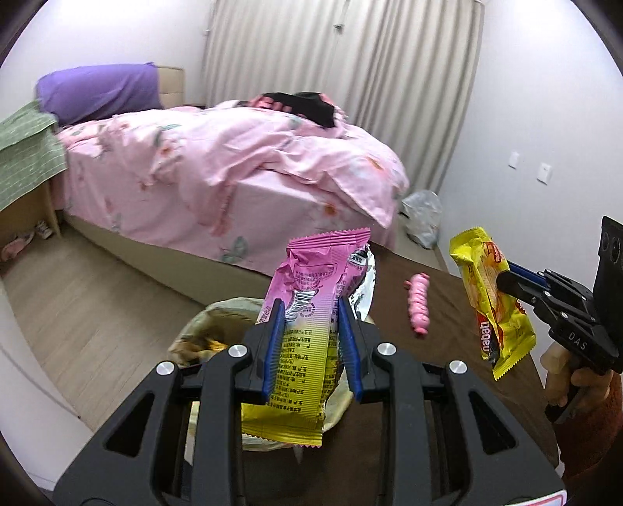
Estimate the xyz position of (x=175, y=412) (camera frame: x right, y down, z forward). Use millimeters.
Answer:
(-41, 50, 52)

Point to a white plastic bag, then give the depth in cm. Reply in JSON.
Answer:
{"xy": [423, 218], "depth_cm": 176.6}

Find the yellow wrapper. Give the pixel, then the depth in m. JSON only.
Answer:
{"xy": [491, 308], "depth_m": 0.138}

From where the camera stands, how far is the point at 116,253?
0.891 m

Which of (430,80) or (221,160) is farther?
(430,80)

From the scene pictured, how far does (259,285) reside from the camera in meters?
0.718

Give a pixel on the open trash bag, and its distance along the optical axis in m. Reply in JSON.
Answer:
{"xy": [218, 327], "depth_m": 0.339}

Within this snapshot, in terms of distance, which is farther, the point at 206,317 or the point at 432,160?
the point at 432,160

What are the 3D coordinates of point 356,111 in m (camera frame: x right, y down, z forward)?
(0.451, -1.288, 1.940)

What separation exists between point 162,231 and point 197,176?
343 millimetres

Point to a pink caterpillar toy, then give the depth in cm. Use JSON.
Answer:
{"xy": [419, 308], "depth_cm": 37.8}

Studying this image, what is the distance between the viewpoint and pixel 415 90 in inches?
66.68

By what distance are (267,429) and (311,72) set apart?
250.7 centimetres

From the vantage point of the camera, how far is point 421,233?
5.915ft

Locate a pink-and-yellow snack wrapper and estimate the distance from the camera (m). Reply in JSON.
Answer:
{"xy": [312, 331], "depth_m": 0.111}

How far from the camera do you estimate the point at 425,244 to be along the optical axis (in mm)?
1804

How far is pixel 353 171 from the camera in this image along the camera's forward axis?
0.509m

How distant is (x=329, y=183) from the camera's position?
0.529 metres

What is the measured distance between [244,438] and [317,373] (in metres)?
0.184

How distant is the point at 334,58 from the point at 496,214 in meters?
1.920

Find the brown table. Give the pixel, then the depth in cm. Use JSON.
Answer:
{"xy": [448, 311], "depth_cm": 42.7}

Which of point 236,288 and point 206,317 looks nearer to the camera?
point 206,317

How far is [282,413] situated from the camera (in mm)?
96
